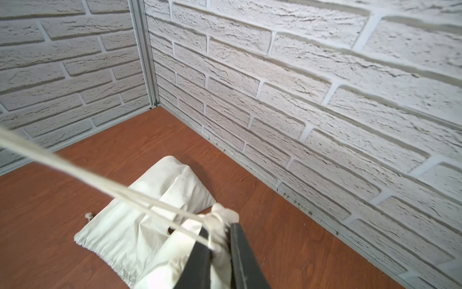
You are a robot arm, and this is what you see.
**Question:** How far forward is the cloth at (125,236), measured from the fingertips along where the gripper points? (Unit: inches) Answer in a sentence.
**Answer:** Measured along the approach axis, the fingertips are short of the cloth at (125,236) by 5.7 in.

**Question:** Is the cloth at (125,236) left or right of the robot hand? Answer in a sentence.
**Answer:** Relative to my fingers, the cloth at (125,236) is on my left.

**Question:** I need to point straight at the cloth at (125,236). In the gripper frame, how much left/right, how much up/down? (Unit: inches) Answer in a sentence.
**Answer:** The sideways and vertical offset from the gripper's axis to the cloth at (125,236) is 7.6 in left and 8.2 in down.

